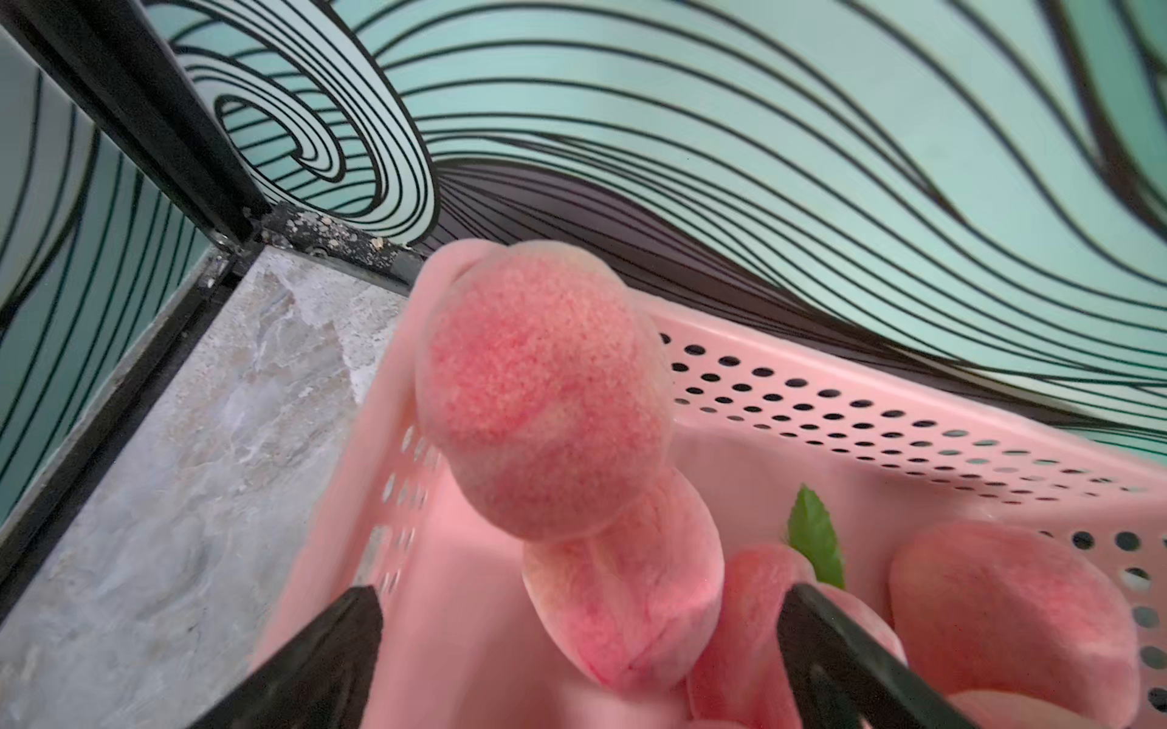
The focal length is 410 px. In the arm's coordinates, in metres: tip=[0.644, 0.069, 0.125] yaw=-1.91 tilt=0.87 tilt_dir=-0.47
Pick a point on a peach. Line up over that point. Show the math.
Peach: at (622, 588)
Spot straight below the gripper: (556, 588)
Error right in the image ≈ 0.020 m
Error up in the image ≈ 0.000 m
Image right, in the arm's axes = (cos(yaw), sin(yaw)) = (cos(-1.91), sin(-1.91)) = (-0.333, -0.943)
Image up, in the arm's axes = (-sin(yaw), cos(yaw)) = (0.943, -0.333)
Move = error right · image right + error up · image up = 0.020 · (-0.333, -0.943) + 0.000 · (0.943, -0.333) = (-0.007, -0.019) m
New position = tip + move = (0.644, 0.069) + (-0.007, -0.019) = (0.637, 0.050) m
Length of the move = √((-0.007)² + (-0.019)²) = 0.02025 m
Lined up to begin with (within 0.02 m)? 0.02025 ≥ 0.02, so no
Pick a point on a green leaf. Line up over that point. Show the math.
Green leaf: at (808, 525)
Spot straight below the gripper: (556, 588)
Error right in the image ≈ 0.111 m
Error up in the image ≈ 0.020 m
Image right, in the arm's axes = (cos(yaw), sin(yaw)) = (cos(-1.91), sin(-1.91)) = (-0.333, -0.943)
Image up, in the arm's axes = (-sin(yaw), cos(yaw)) = (0.943, -0.333)
Move = error right · image right + error up · image up = 0.111 · (-0.333, -0.943) + 0.020 · (0.943, -0.333) = (-0.018, -0.111) m
New position = tip + move = (0.644, 0.069) + (-0.018, -0.111) = (0.626, -0.042) m
Length of the move = √((-0.018)² + (-0.111)²) = 0.112 m
Lined up to begin with (within 0.02 m)? 0.112 ≥ 0.02, so no
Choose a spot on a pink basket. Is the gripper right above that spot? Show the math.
Pink basket: at (909, 457)
Spot straight below the gripper: (556, 588)
Error right in the image ≈ 0.177 m
Error up in the image ≈ 0.050 m
Image right, in the arm's axes = (cos(yaw), sin(yaw)) = (cos(-1.91), sin(-1.91)) = (-0.333, -0.943)
Image up, in the arm's axes = (-sin(yaw), cos(yaw)) = (0.943, -0.333)
Move = error right · image right + error up · image up = 0.177 · (-0.333, -0.943) + 0.050 · (0.943, -0.333) = (-0.012, -0.184) m
New position = tip + move = (0.644, 0.069) + (-0.012, -0.184) = (0.632, -0.115) m
Length of the move = √((-0.012)² + (-0.184)²) = 0.184 m
Lined up (within 0.02 m)? 0.184 ≥ 0.02, so no
